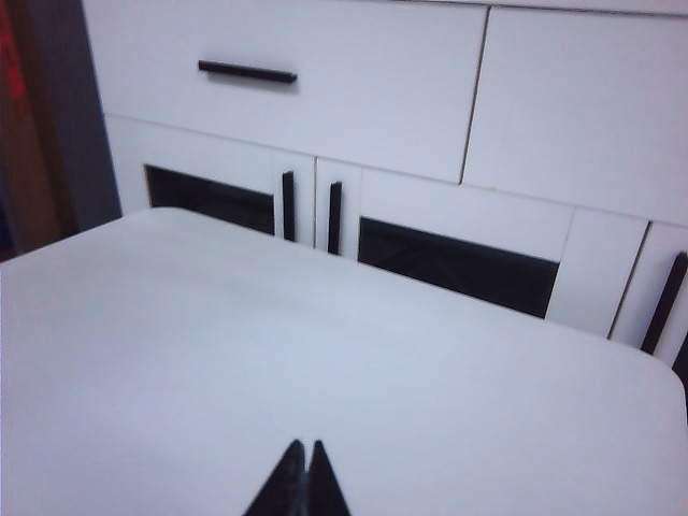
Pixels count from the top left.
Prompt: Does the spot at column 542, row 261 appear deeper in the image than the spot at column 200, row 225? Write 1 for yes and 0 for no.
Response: 0

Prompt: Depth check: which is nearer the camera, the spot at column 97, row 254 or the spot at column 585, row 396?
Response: The spot at column 585, row 396.

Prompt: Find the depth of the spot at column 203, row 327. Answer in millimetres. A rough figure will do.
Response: 498 millimeters.

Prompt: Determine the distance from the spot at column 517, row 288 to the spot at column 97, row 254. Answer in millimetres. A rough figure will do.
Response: 527 millimeters.

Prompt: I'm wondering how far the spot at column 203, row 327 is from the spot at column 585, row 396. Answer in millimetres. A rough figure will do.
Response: 368 millimeters.

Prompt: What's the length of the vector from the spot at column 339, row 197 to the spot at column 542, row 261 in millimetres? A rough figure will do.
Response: 268 millimeters.

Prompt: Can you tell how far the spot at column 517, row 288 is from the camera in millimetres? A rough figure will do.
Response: 604 millimeters.

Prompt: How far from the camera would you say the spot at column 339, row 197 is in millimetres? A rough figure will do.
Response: 657 millimeters.

